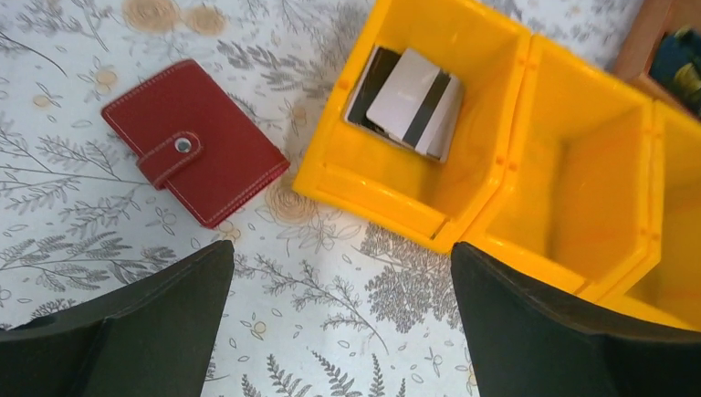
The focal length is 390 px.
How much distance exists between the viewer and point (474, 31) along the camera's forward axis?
0.995ft

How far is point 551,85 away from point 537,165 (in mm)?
74

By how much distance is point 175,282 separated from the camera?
0.101 metres

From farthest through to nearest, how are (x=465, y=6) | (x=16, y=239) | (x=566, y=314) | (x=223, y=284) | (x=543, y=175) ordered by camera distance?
(x=543, y=175) > (x=465, y=6) > (x=16, y=239) > (x=223, y=284) > (x=566, y=314)

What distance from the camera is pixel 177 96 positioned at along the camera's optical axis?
0.870 feet

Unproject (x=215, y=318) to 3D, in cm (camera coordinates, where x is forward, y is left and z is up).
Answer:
(13.0, 4.5, -4.0)

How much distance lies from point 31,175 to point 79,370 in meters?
0.243

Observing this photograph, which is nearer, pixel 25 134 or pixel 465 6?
pixel 25 134

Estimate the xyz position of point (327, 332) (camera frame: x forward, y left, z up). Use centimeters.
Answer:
(26.9, 1.6, -9.2)

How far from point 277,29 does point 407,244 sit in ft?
0.678

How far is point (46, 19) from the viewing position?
0.275m

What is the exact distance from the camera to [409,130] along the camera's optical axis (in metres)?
0.313

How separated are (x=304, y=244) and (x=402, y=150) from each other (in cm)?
11.3

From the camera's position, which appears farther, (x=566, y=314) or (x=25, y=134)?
(x=25, y=134)

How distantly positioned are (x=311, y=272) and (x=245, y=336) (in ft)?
0.199

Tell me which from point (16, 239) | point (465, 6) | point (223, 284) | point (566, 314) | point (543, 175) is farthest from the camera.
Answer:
point (543, 175)

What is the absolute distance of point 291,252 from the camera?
278 millimetres

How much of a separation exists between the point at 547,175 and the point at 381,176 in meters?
0.164

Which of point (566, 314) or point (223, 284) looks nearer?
point (566, 314)

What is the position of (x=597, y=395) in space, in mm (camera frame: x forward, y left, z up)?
(64, -41, -32)

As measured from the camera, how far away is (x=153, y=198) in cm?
26.2

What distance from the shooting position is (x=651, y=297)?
0.360 meters

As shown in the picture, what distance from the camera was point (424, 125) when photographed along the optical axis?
31.9cm
